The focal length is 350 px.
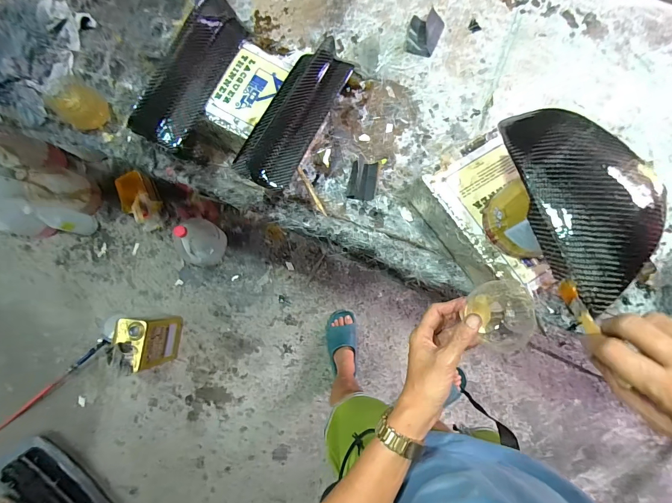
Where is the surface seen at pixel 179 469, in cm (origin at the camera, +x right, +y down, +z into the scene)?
(-57.0, 79.3, 125.7)

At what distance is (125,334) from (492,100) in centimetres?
118.4

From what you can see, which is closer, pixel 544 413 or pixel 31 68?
pixel 31 68

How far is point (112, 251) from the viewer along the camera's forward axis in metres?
1.360

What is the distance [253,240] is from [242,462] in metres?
0.816

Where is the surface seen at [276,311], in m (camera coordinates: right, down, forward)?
(-0.226, 0.228, 1.315)

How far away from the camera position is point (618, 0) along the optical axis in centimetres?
65.0

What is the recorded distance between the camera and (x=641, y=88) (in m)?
0.620

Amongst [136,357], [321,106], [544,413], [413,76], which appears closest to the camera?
[321,106]

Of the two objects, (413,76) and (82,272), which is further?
(82,272)

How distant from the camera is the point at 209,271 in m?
1.325

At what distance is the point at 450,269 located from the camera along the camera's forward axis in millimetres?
607

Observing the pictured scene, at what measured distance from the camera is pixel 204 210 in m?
1.356

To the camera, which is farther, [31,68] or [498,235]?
[31,68]

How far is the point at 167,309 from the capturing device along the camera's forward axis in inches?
51.88

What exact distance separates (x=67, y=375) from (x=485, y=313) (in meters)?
1.491

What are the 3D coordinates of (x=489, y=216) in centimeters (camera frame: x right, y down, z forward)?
(21.4, -4.9, 48.3)

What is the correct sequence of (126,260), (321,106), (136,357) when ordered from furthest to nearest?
(126,260) > (136,357) > (321,106)

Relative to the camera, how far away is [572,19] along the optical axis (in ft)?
2.134

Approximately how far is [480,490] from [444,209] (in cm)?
35.1

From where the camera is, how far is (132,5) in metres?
0.715

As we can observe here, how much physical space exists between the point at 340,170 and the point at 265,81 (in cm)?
19.4

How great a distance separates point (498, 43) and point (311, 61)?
1.229 feet
